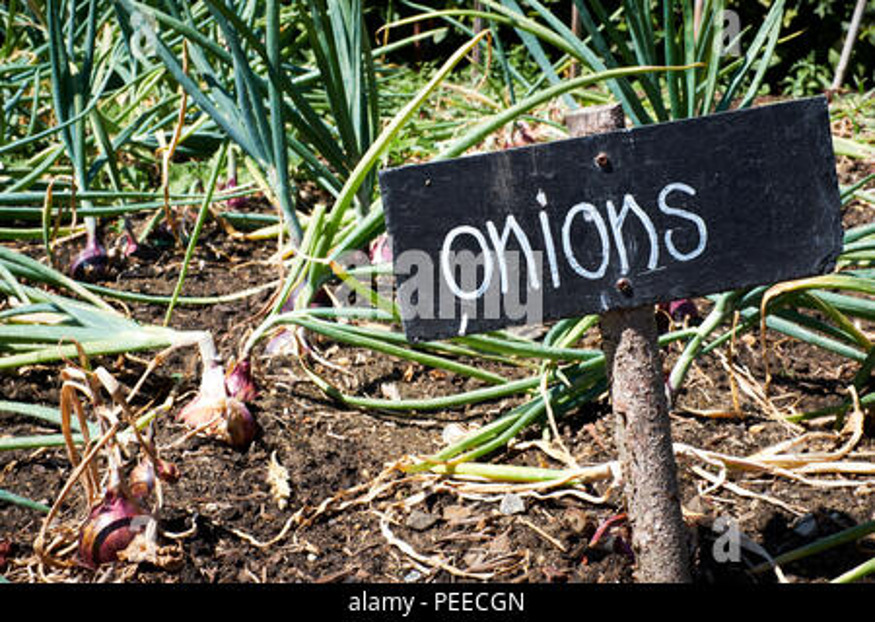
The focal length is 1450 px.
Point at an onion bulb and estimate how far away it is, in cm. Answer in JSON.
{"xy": [109, 529], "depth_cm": 102.9}
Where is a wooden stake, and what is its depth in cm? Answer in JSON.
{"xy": [640, 416], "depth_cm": 95.3}
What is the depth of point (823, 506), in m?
1.080
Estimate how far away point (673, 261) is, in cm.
90.9
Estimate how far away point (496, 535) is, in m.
1.080
